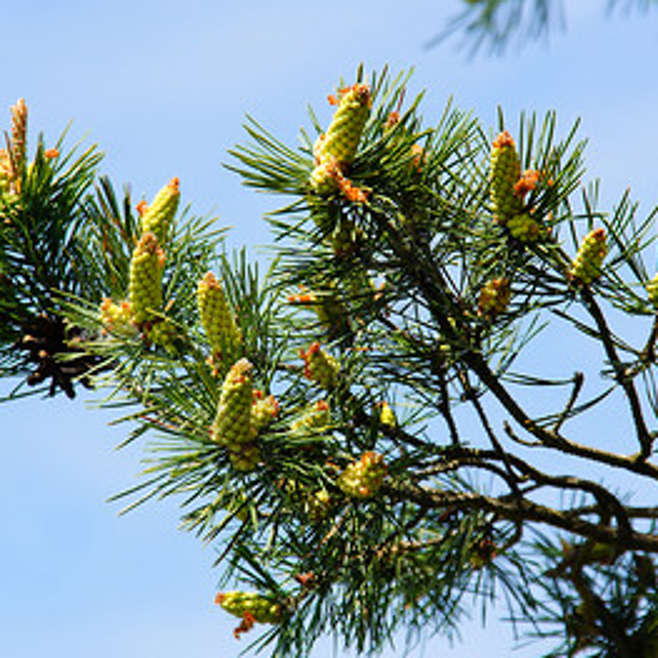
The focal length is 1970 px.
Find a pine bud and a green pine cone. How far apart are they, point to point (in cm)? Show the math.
Pine bud: pixel (146, 278), depth ≈ 73.0 cm
Green pine cone: pixel (504, 178), depth ≈ 75.3 cm
Offset across the image ≈ 14.0 cm
Depth offset = 75.3 - 73.0 = 2.3 cm
Straight-line distance = √(offset across the image² + depth offset²) = √(14.0² + 2.3²) = 14.2 cm
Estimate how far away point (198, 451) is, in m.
0.702
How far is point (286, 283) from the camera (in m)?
0.765
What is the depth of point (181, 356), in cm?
74.0
